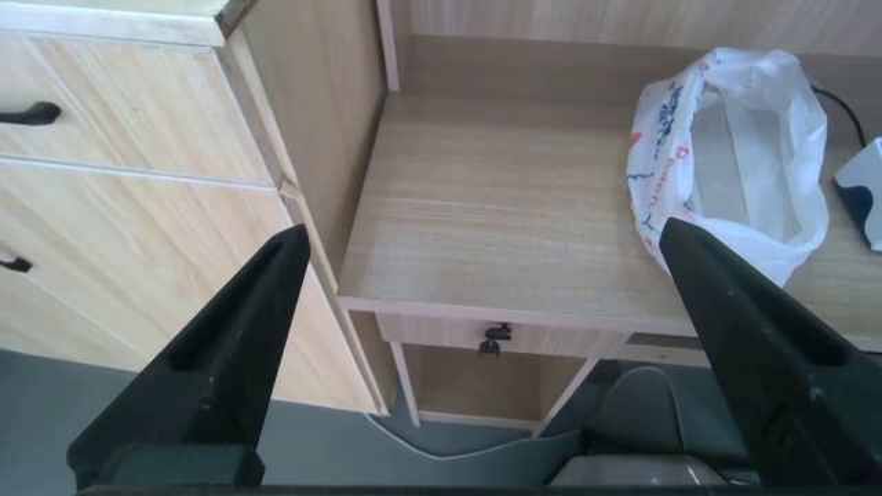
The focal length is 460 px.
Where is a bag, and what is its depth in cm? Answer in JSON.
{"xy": [731, 119], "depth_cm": 59.9}
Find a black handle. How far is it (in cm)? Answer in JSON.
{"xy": [44, 110], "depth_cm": 35.2}
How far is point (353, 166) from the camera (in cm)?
56.1
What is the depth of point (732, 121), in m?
0.596
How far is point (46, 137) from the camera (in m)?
0.387
